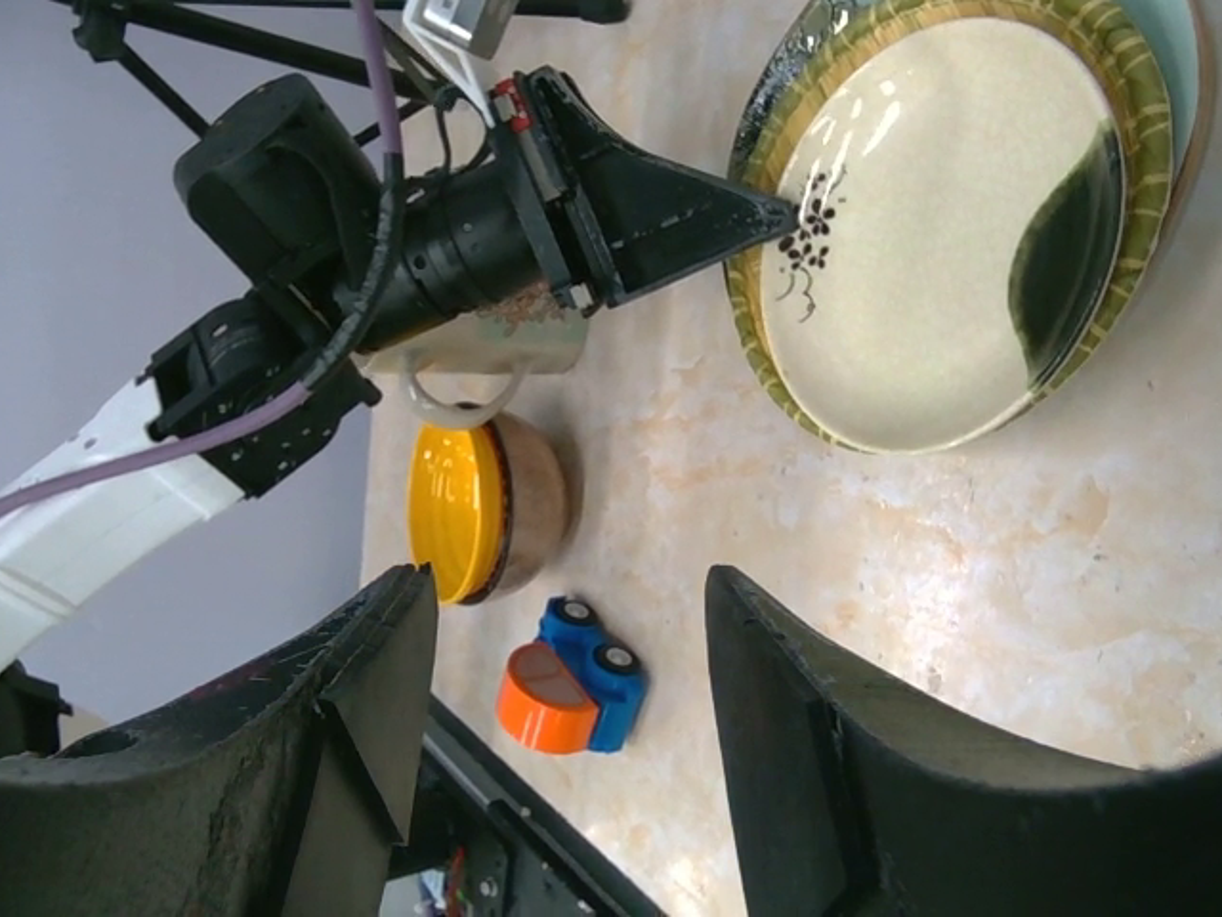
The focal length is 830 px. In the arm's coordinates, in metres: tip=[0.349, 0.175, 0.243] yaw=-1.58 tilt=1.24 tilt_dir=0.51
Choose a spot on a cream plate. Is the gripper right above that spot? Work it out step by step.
Cream plate: at (953, 176)
Where the gripper would land: (1111, 563)
Gap right in the picture ≈ -0.033 m
Gap up in the picture ≈ 0.142 m
Picture right, in the arm's axes = (cos(yaw), sin(yaw)) = (cos(-1.58), sin(-1.58)) = (-0.009, -1.000)
Picture up, in the arm's axes = (-sin(yaw), cos(yaw)) = (1.000, -0.009)
Move = gap right · picture right + gap up · picture up = -0.033 · (-0.009, -1.000) + 0.142 · (1.000, -0.009) = (0.142, 0.032) m
Goal = tip + move = (0.349, 0.175) + (0.142, 0.032) = (0.491, 0.207) m
Distance to move = √(0.142² + 0.032²) = 0.146 m
Lined up (within 0.02 m)? 0.146 ≥ 0.02, so no
